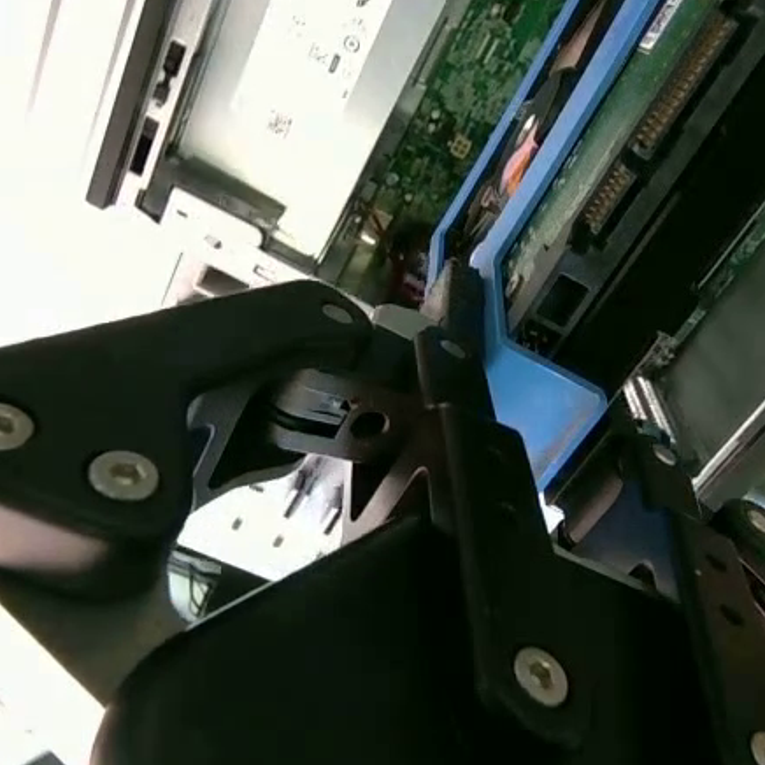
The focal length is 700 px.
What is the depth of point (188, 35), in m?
0.28
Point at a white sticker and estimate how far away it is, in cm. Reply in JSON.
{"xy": [323, 20], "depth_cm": 28.2}
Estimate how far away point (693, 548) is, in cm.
9.7
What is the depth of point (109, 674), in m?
0.06
